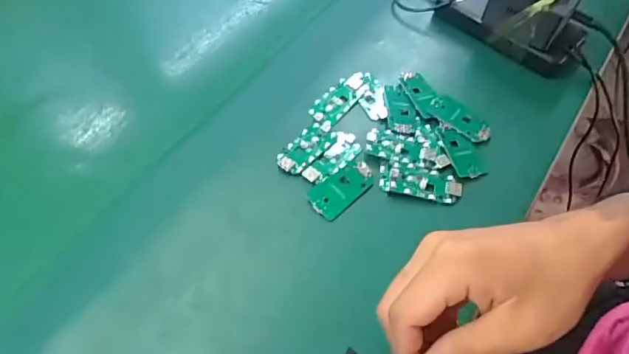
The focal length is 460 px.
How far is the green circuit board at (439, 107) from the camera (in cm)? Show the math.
Endpoints: (399, 78), (487, 141)
Real size: about 10.8 cm
Size in the image = sqrt((487 - 399)^2 + (141 - 78)^2) = 108 px
Depth = focal length * real size / size in the image = 460 * 10.8 / 108 = 46.0 cm
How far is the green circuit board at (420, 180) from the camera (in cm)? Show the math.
Endpoints: (379, 174), (462, 191)
Real size: about 7.6 cm
Size in the image = sqrt((462 - 379)^2 + (191 - 174)^2) = 85 px
Depth = focal length * real size / size in the image = 460 * 7.6 / 85 = 41.1 cm
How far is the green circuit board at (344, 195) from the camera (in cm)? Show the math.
Endpoints: (314, 211), (367, 166)
Real size: about 6.2 cm
Size in the image = sqrt((367 - 314)^2 + (211 - 166)^2) = 70 px
Depth = focal length * real size / size in the image = 460 * 6.2 / 70 = 40.7 cm
